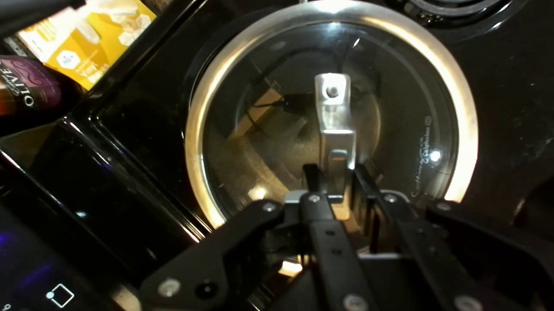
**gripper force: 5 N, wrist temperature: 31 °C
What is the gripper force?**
5 N

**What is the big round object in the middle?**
lid

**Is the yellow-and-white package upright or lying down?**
can't tell, it's cut off

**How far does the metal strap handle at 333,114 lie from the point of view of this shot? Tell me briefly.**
In camera coordinates, the metal strap handle at 333,114 has a depth of 16.1 cm.

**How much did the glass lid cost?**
can't tell from a photo

